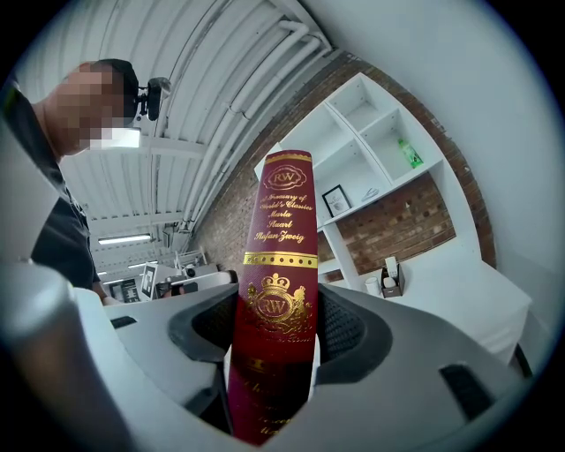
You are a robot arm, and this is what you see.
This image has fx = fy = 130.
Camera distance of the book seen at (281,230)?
8.0 centimeters

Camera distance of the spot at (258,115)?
116.6 centimeters

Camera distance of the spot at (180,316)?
4.7 centimeters

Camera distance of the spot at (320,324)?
7.1 centimeters

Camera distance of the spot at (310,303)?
7.1 centimeters

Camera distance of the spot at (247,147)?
157.9 centimeters

